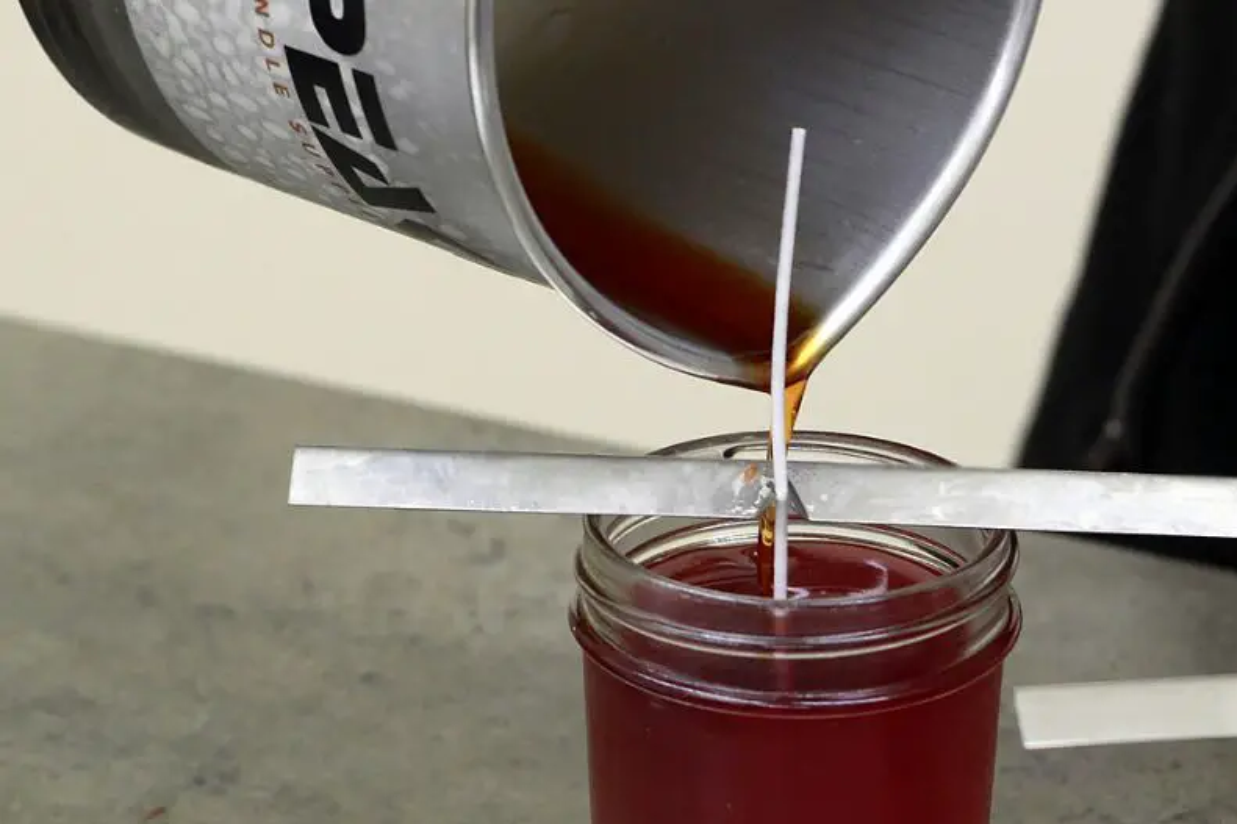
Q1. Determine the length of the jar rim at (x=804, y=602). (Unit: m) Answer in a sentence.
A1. It's 0.067 m long.

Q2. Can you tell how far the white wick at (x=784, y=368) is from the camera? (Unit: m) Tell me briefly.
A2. About 0.513 m from the camera.

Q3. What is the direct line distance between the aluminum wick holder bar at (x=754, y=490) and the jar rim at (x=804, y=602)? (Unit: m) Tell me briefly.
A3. ~0.025 m

